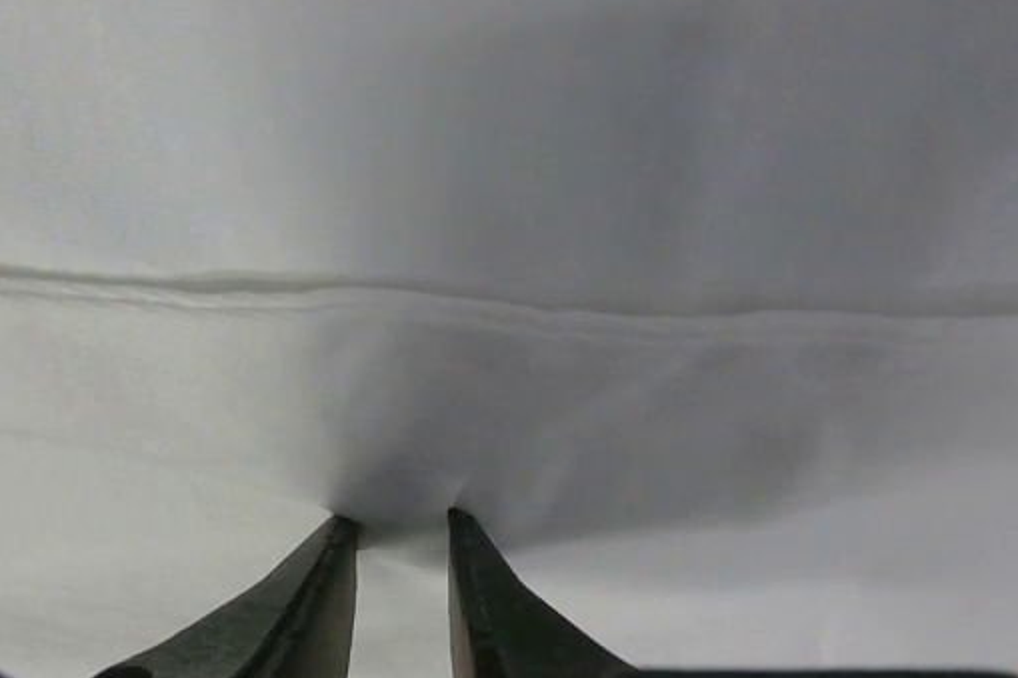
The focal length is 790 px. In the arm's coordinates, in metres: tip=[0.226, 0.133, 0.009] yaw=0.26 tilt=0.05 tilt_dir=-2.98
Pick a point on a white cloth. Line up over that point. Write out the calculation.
White cloth: pixel (651, 259)
Going straight down, the gripper lands at: (402, 528)
Error right in the picture: about 0.034 m
Error up in the picture: about 0.063 m
Picture right, in the arm's axes = (cos(yaw), sin(yaw)) = (cos(0.26), sin(0.26)) = (0.966, 0.257)
Picture up, in the arm's axes = (-sin(yaw), cos(yaw)) = (-0.257, 0.966)
Move = error right * picture right + error up * picture up = 0.034 * (0.966, 0.257) + 0.063 * (-0.257, 0.966) = (0.017, 0.070) m
Target = tip + move = (0.226, 0.133) + (0.017, 0.070) = (0.243, 0.203) m
Length of the move = sqrt(0.017^2 + 0.070^2) = 0.072 m
Lined up before the move (within 0.02 m)? 0.072 >= 0.02, so no
